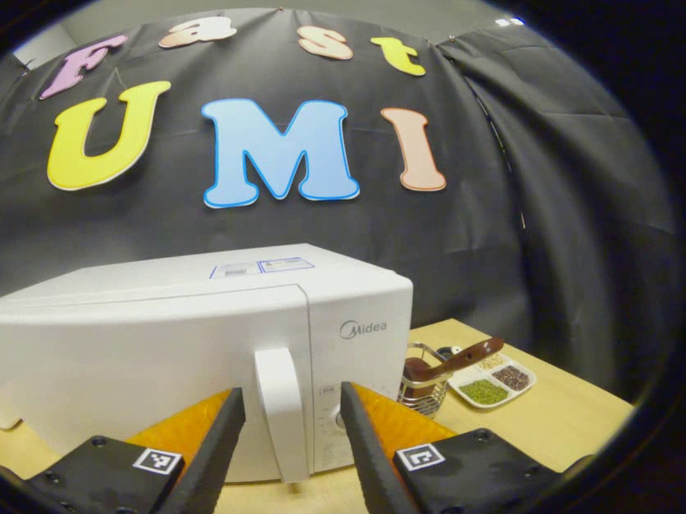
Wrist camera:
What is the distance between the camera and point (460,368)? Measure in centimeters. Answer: 23.6 cm or so.
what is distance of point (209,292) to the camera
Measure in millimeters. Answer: About 143 mm.
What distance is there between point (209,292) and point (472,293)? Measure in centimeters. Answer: That's roughly 80.4 cm.
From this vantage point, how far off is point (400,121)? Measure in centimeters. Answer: 68.8 cm from the camera.
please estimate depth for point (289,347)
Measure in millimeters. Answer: 147 mm.
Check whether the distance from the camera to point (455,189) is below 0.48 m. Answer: nope
